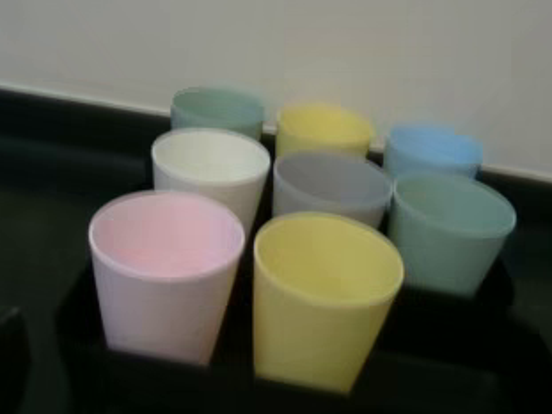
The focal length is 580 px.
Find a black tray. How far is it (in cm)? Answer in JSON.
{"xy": [435, 374], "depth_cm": 35.1}
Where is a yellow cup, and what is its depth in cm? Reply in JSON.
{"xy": [329, 265], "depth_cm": 32.7}
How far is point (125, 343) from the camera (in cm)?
28.6
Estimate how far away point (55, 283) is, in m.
0.381
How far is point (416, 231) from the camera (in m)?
0.350
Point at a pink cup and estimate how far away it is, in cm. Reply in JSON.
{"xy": [167, 235], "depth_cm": 32.6}
